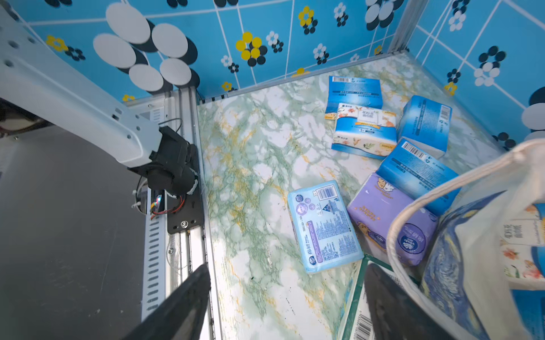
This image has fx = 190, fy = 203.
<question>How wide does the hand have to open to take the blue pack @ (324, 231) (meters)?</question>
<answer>That'd be about 0.101m.</answer>
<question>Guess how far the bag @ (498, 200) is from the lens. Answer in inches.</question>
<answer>That's 7.2in.</answer>
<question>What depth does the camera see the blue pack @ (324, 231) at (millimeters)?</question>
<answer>About 336mm from the camera.</answer>
